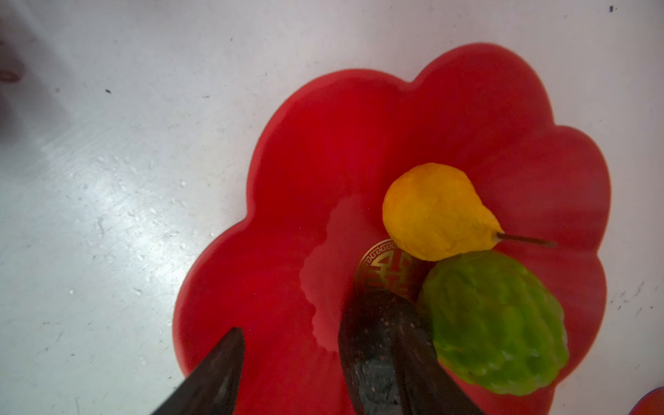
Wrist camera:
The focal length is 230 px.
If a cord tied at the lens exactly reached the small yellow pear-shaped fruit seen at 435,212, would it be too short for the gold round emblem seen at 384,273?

yes

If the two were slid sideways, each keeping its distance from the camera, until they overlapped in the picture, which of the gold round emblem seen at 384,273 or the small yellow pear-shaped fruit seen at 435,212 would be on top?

the small yellow pear-shaped fruit

